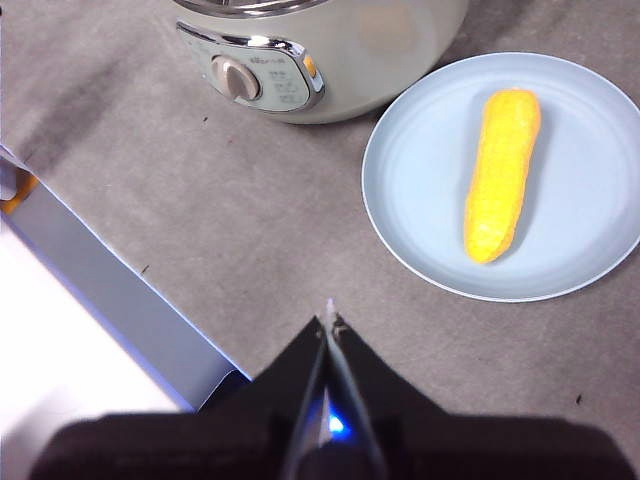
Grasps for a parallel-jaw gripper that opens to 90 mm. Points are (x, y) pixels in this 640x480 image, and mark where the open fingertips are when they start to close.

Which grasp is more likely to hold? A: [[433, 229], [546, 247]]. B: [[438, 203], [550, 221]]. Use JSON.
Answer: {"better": "B", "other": "off_balance"}

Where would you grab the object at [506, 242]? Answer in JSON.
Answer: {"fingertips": [[458, 178], [541, 187]]}

